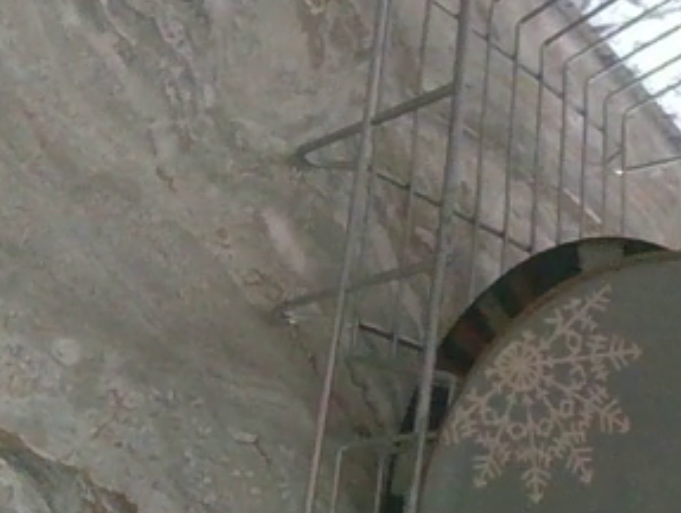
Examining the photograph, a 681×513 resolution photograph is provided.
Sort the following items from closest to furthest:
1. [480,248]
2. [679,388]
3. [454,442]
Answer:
[679,388] < [454,442] < [480,248]

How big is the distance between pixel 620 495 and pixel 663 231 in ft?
1.447

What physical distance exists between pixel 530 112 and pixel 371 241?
180 millimetres

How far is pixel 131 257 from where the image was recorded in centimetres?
38.3

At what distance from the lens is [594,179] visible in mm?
636

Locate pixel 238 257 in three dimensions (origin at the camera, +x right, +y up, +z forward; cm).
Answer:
(-4.2, -0.1, 41.7)

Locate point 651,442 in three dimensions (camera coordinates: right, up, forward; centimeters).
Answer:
(10.1, -6.1, 29.0)

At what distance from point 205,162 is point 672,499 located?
0.783ft

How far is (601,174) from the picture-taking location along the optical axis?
64.5 cm

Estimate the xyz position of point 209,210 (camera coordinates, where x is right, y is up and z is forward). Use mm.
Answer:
(-53, 19, 412)

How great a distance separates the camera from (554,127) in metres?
0.611

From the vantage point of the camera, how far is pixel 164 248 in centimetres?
39.4

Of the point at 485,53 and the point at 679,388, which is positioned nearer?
the point at 679,388

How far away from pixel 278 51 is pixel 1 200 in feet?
0.508

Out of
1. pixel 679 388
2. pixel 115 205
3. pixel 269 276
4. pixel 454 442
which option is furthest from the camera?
pixel 269 276

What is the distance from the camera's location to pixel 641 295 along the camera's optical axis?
29.8 centimetres

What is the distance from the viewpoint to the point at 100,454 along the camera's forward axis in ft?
1.180

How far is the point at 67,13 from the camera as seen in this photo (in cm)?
38.3

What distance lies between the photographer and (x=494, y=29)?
1.900 feet

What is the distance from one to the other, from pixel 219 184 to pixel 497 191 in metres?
0.199

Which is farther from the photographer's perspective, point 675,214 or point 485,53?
point 675,214

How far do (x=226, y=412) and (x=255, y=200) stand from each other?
94 millimetres

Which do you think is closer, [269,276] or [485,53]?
[269,276]
